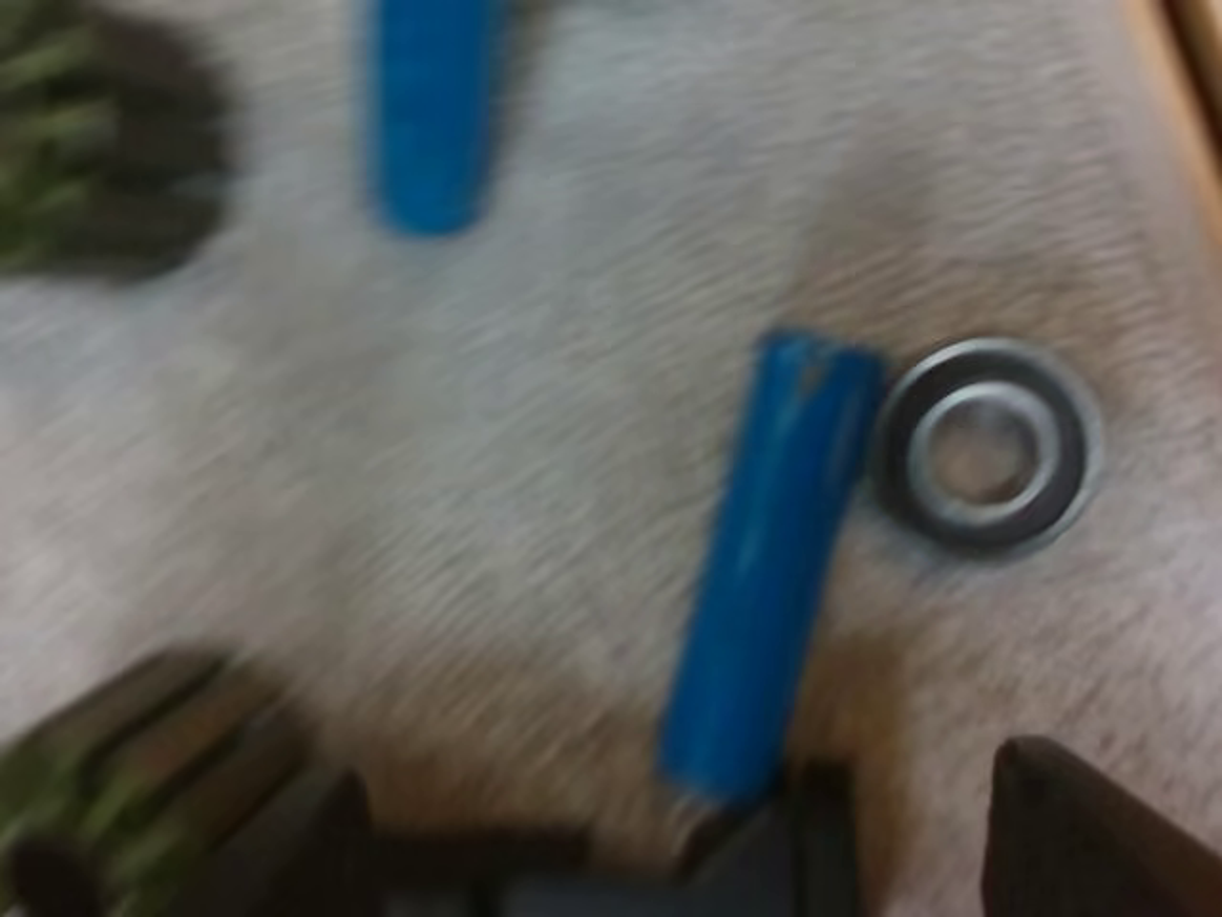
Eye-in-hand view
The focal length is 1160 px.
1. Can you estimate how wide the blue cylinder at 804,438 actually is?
1.6 cm
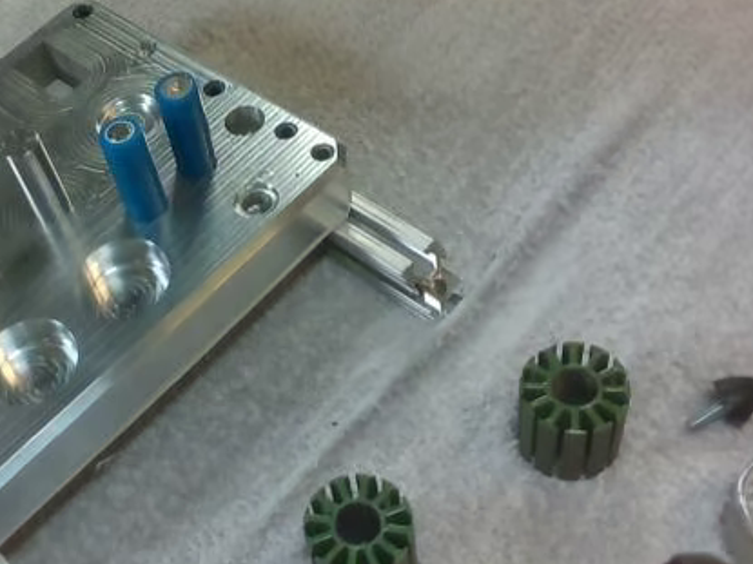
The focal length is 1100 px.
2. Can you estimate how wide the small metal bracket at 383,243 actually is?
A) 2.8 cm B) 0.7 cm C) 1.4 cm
A
